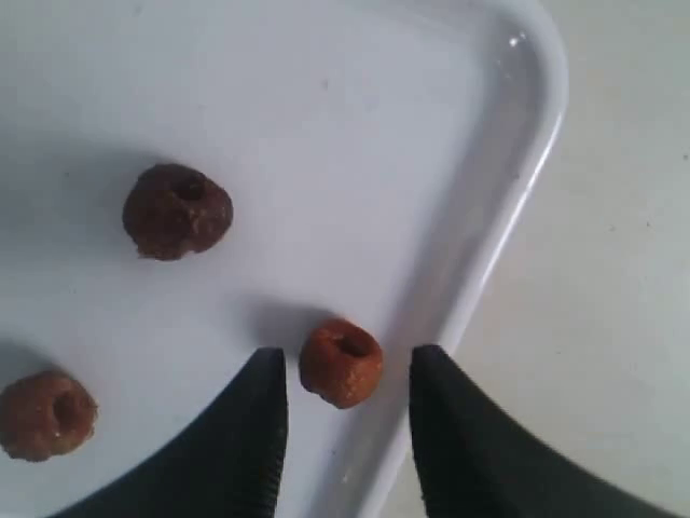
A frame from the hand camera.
Give me the range from the camera to the tray @ (323,98). (in cm)
roughly 15.2 centimetres
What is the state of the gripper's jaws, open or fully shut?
Open
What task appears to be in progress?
Picking up a small brown item
depth from camera for the surface at (396,55)
(in cm)
roughly 15.0 centimetres
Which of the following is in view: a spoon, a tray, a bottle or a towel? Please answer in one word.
Tray
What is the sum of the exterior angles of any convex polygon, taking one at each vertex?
The exterior angles of any convex polygon sum to 360 degrees.
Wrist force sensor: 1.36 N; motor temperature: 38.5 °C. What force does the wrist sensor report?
1.36 N
